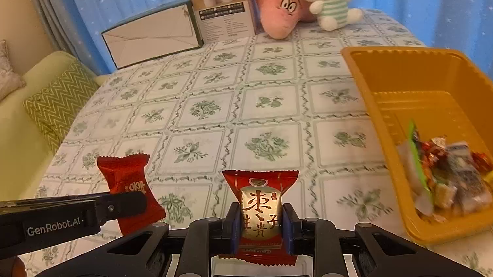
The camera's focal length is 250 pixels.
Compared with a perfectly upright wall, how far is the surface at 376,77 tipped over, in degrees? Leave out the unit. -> 16
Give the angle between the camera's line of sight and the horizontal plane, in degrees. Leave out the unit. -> 44
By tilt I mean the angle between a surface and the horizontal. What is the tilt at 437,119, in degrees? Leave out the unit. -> 1
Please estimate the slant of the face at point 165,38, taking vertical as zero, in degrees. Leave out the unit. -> 5
